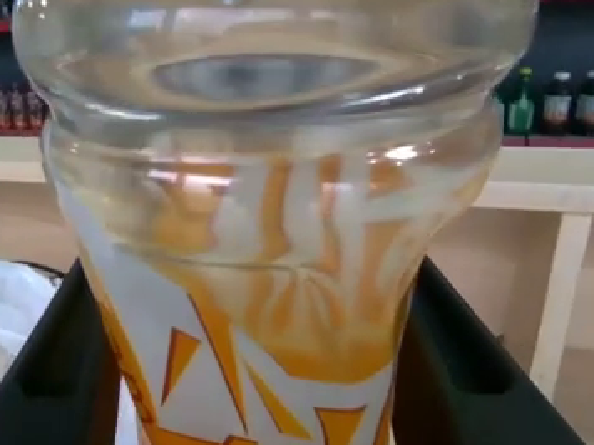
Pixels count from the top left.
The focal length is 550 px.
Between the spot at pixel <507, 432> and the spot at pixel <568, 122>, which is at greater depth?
spot at pixel <568, 122>
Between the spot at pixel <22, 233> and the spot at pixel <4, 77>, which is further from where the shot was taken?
spot at pixel <4, 77>
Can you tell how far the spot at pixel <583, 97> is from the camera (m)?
1.723
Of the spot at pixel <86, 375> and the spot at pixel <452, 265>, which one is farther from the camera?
spot at pixel <452, 265>
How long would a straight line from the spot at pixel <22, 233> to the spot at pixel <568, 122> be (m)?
1.601
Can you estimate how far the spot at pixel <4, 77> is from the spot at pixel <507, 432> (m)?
2.362
